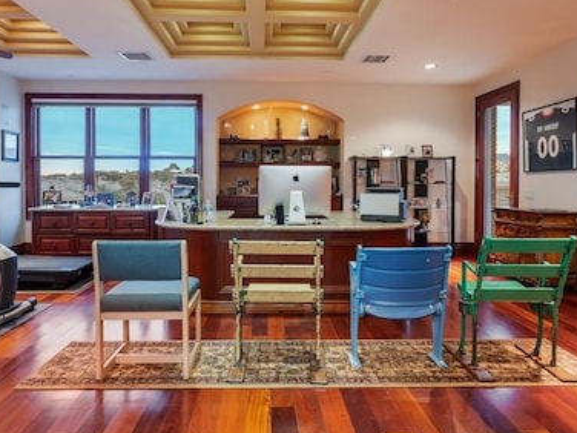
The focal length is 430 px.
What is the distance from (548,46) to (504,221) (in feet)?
7.36

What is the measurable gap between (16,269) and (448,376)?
3.74 m

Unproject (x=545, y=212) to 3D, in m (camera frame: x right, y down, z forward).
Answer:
(2.98, -0.06, 5.14)

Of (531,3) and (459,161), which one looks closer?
(531,3)

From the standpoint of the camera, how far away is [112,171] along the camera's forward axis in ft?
24.7

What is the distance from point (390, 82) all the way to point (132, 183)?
481cm

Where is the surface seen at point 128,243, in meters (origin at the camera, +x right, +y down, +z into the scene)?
(-1.01, 0.16, 2.71)

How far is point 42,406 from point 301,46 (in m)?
4.93

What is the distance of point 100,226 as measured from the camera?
6.79 m

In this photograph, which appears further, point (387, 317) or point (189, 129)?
point (189, 129)

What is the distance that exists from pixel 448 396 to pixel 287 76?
5350 mm

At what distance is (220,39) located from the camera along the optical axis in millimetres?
5615

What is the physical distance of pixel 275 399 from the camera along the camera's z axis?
8.61 feet

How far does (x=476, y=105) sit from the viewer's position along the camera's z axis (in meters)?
7.45

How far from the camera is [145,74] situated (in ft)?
21.8

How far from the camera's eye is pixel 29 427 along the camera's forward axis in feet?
7.60

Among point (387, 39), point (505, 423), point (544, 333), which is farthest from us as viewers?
point (387, 39)

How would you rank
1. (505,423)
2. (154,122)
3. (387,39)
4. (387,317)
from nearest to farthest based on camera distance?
1. (505,423)
2. (387,317)
3. (387,39)
4. (154,122)

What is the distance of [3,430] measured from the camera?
2.28m

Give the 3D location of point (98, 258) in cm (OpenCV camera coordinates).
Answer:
(-119, 26, 269)

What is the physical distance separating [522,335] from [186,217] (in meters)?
3.25

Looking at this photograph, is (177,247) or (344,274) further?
(344,274)

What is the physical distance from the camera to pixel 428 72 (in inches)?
259
